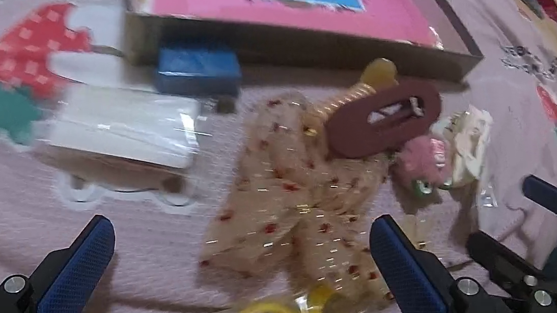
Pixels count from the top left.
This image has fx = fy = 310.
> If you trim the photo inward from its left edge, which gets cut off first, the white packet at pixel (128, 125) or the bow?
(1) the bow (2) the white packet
2
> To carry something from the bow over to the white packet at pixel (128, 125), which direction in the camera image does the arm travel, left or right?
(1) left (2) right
1
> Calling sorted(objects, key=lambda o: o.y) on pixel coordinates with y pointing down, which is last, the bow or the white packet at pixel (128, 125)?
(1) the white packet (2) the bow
2
